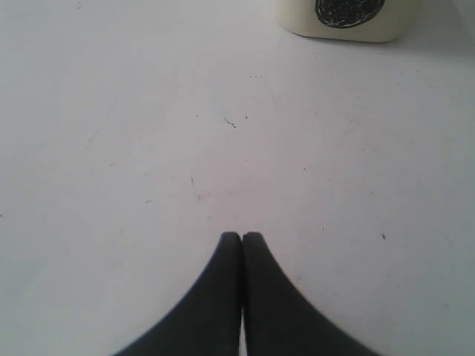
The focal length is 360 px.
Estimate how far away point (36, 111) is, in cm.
30.8
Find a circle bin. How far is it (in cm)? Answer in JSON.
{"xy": [341, 18], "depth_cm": 37.8}
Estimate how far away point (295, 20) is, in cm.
39.2
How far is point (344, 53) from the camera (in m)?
0.393
